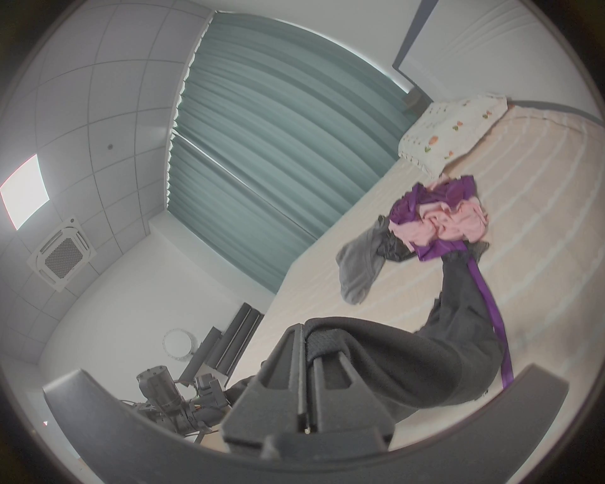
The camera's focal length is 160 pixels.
The real-world distance between the spot at (x=227, y=220) and the spot at (x=186, y=117) is approximately 1.55m.
The camera is separated from the spot at (x=316, y=191) by 1.63m.
In camera coordinates, the spot at (x=255, y=246) has a depth of 2.41m.
Along the camera's viewing axis, the spot at (x=154, y=260) is 2.35m out.
The spot at (x=186, y=117) is at a depth of 1.48m.
The segment joining the spot at (x=176, y=205) and the spot at (x=316, y=191) has a length of 2.59m.
In the comparison between the spot at (x=227, y=220) and the spot at (x=310, y=182), the closer to the camera is the spot at (x=310, y=182).
The scene depth at the spot at (x=176, y=205) is 2.49m.
